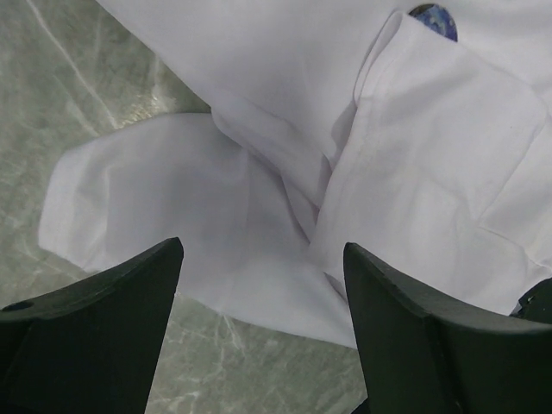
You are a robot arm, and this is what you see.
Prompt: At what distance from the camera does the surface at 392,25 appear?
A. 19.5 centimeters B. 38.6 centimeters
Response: A

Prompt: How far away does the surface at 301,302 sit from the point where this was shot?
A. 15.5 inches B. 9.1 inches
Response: B

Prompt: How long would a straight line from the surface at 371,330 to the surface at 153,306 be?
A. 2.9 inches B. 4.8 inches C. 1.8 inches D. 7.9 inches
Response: A

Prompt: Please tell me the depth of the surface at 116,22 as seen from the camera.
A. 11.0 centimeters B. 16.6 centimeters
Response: B

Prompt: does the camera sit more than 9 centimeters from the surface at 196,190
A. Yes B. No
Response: A

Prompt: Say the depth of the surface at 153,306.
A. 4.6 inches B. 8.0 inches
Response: A

